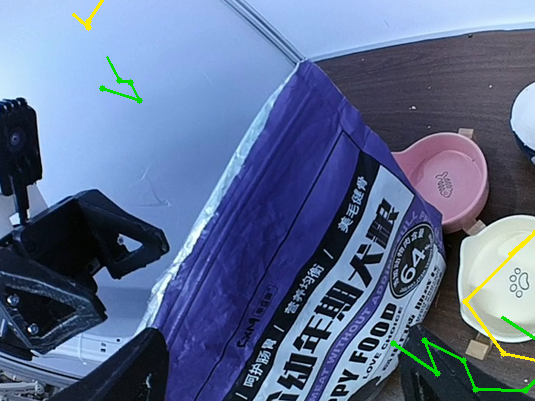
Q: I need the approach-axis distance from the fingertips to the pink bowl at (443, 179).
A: 0.269 m
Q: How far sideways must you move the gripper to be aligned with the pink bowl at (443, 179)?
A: Right by 0.209 m
